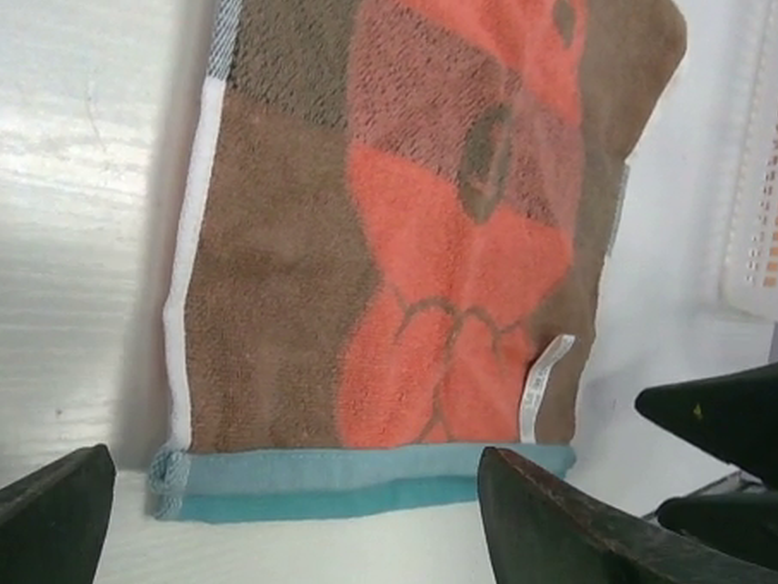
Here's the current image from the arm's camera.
### Find the towel. Give the pixel, then the depth in inches. If it isn't there, say "None".
(x=418, y=239), 10 in

